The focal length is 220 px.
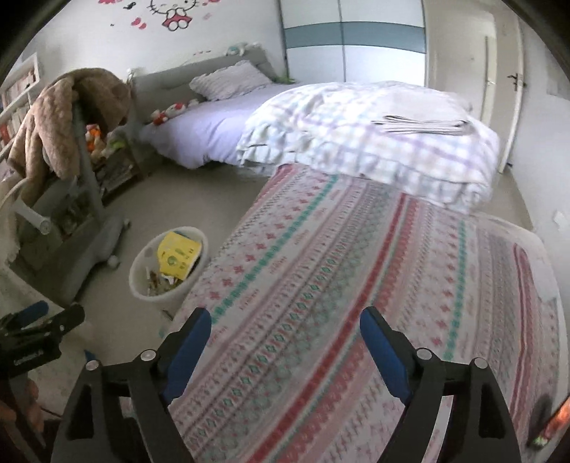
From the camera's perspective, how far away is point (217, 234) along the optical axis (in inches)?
34.37

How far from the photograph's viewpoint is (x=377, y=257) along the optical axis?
32.8 centimetres

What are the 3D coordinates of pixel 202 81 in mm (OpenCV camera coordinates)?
(-648, -1201, 1371)

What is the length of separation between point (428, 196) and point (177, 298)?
51.2 centimetres

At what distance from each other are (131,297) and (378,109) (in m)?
0.989

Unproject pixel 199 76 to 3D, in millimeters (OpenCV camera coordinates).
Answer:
(-694, -1287, 1390)

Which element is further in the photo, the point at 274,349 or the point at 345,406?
the point at 274,349

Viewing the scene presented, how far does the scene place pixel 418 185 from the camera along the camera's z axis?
0.377 metres

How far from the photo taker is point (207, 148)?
2.915ft

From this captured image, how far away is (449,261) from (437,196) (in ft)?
0.466

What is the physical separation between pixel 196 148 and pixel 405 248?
3.242 ft

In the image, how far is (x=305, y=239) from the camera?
369 mm

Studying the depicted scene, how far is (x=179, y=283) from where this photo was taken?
389 millimetres

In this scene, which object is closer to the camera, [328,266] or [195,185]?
[328,266]

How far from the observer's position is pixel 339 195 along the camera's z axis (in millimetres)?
453

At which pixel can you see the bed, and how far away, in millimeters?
(320, 304), 281 millimeters

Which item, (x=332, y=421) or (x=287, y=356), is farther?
(x=287, y=356)

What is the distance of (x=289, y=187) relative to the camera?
19.30 inches
